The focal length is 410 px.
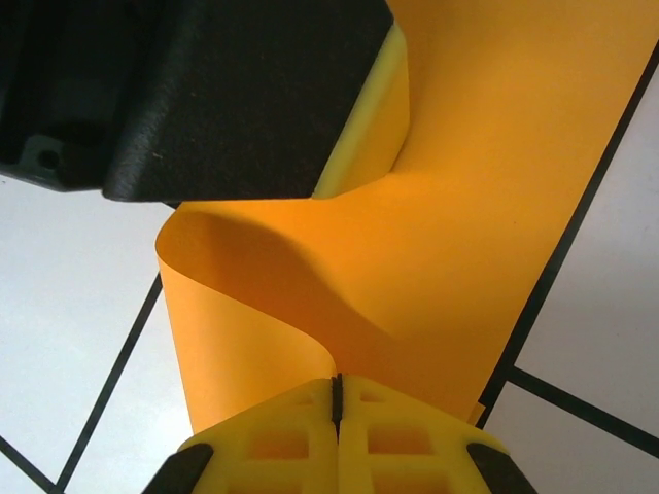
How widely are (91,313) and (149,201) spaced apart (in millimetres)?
91

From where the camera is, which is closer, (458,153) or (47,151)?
(47,151)

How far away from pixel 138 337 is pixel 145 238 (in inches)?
1.25

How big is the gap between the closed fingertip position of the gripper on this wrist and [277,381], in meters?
0.02

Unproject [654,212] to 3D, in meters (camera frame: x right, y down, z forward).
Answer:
(0.076, -0.009, 0.094)

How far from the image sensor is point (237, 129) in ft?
0.22

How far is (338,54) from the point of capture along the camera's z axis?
2.71 inches

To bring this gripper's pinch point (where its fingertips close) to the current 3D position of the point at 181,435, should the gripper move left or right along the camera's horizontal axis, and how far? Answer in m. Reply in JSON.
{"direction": "left", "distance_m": 0.046}

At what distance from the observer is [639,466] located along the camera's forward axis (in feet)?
0.29

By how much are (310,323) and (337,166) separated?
0.05 meters

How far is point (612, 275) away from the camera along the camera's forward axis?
3.74 inches

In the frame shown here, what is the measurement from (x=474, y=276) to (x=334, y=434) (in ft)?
0.19

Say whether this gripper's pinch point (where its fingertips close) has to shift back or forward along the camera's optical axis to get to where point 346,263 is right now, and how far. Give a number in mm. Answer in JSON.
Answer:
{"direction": "forward", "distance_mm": 19}

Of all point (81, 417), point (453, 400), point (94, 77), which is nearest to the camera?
point (94, 77)

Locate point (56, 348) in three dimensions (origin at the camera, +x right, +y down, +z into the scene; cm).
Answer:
(-9.3, 3.3, 13.7)

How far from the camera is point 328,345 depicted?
4.36 inches

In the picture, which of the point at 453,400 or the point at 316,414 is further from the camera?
the point at 453,400

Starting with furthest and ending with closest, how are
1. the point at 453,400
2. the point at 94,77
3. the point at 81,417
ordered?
the point at 81,417, the point at 453,400, the point at 94,77

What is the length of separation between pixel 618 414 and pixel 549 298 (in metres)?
0.03

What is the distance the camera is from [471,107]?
10.9 centimetres

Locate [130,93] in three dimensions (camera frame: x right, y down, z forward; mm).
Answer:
(-31, -24, 62)

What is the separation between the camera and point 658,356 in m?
0.09

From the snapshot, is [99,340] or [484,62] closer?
[484,62]

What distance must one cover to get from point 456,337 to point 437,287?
0.043 feet

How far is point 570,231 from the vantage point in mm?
99

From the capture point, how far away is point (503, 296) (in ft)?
0.33

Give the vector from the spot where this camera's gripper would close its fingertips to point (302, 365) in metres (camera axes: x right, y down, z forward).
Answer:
(-0.009, -0.006, 0.008)
